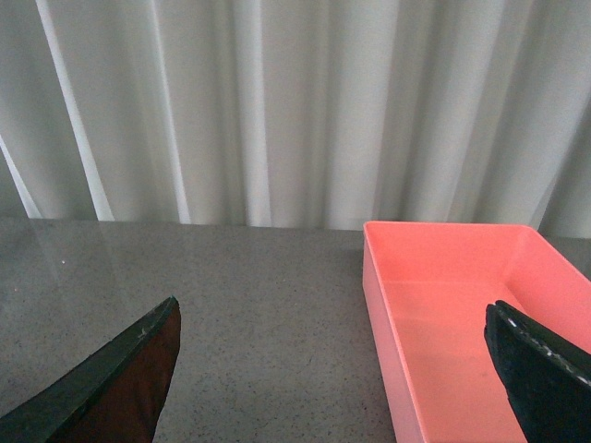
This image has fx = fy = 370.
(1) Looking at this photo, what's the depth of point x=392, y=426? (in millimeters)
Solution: Roughly 367 millimeters from the viewpoint.
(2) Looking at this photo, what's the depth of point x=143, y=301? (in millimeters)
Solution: Roughly 534 millimeters from the viewpoint.
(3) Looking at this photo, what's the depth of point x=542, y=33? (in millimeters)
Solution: Roughly 542 millimeters from the viewpoint.
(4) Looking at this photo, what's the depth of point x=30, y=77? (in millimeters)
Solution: Roughly 621 millimeters from the viewpoint.
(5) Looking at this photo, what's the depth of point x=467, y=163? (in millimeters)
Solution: Roughly 637 millimeters from the viewpoint.
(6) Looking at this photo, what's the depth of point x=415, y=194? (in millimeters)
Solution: Roughly 705 millimeters from the viewpoint.
